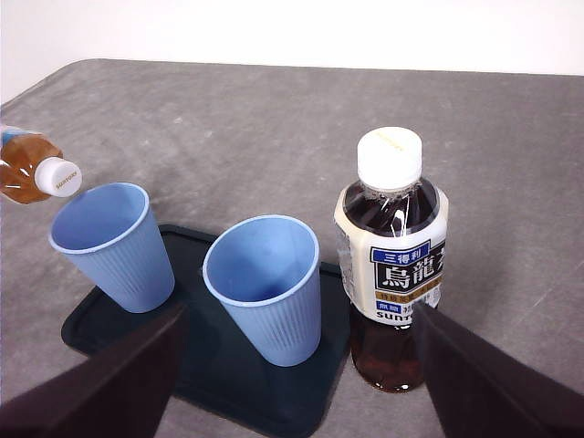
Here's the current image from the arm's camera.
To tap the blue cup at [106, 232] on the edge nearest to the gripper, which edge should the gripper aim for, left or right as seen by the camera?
right

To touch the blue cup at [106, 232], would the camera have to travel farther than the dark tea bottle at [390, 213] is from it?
yes

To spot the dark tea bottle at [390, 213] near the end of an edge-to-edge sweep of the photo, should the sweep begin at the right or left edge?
left

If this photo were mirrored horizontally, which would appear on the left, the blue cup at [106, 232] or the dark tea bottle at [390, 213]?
the dark tea bottle

